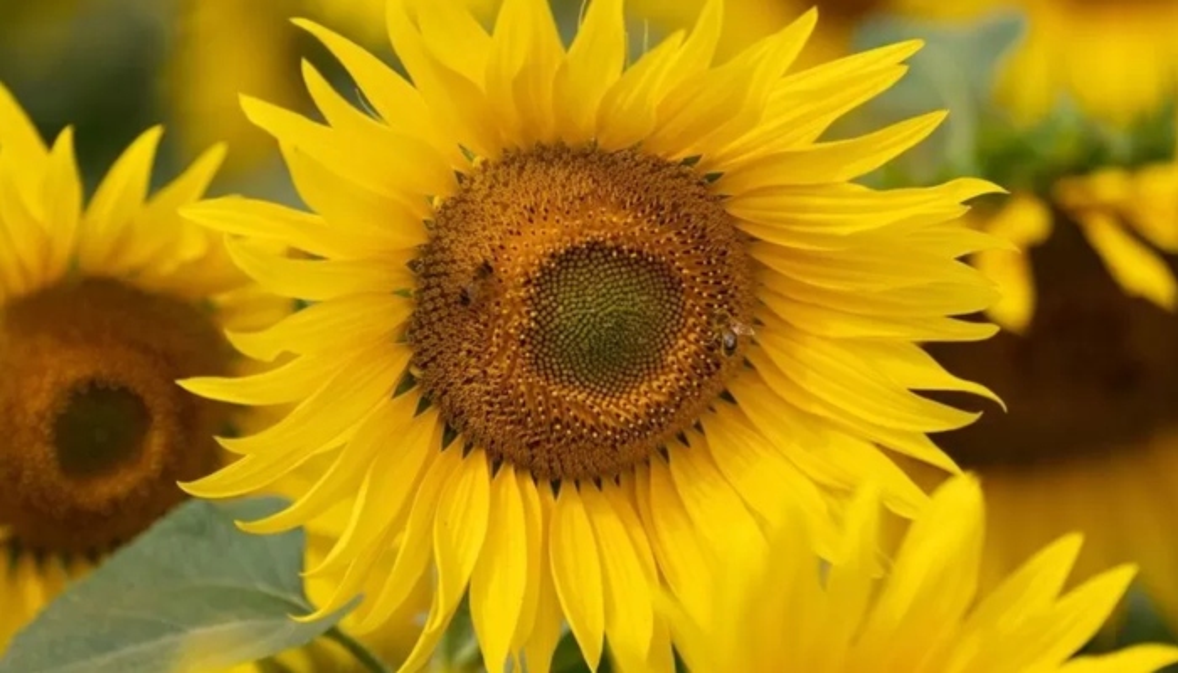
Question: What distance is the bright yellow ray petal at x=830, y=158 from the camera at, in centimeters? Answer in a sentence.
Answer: The bright yellow ray petal at x=830, y=158 appears at a camera distance of 85.1 cm.

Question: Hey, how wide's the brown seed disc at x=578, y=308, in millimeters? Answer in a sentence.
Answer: The brown seed disc at x=578, y=308 measures 101 mm across.

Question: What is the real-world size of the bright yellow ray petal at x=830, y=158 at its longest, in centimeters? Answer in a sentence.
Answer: The estimate for the length of the bright yellow ray petal at x=830, y=158 is 6.7 cm.

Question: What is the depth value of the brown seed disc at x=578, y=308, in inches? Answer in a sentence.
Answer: The depth of the brown seed disc at x=578, y=308 is 34.5 in.

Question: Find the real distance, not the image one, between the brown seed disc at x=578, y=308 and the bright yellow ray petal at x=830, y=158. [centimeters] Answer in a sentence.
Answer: The brown seed disc at x=578, y=308 and the bright yellow ray petal at x=830, y=158 sit about 8.7 cm from each other.

